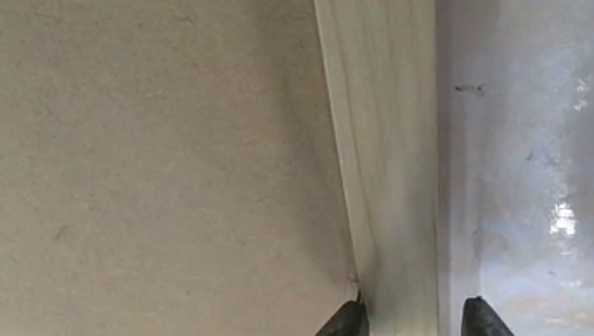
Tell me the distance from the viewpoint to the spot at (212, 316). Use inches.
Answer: 6.6 inches
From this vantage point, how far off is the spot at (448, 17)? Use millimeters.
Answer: 108 millimeters
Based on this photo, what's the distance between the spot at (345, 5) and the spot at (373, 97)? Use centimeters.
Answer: 1.5 centimeters
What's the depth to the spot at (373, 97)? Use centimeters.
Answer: 10.8 centimeters
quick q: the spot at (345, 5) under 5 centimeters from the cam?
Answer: no
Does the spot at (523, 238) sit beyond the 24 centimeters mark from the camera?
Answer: no
